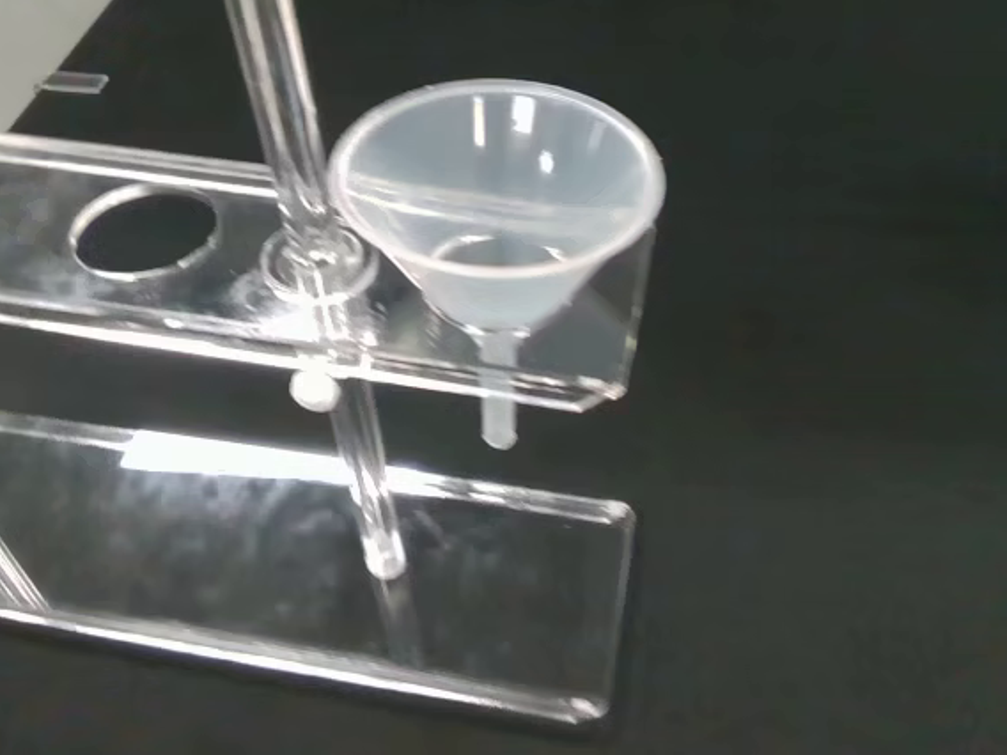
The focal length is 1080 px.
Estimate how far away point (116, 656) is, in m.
0.439
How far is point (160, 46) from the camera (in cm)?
76.1
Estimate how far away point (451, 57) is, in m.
0.737
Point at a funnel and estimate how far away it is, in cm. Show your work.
Pixel: (499, 188)
Edge pixels: (422, 290), (649, 142)
Span in the image = sqrt((649 - 422)^2 + (290 - 142)^2) = 271 px
True span: about 7.5 cm
Distance = focal length * true span / span in the image = 1080 * 7.5 / 271 = 29.9 cm
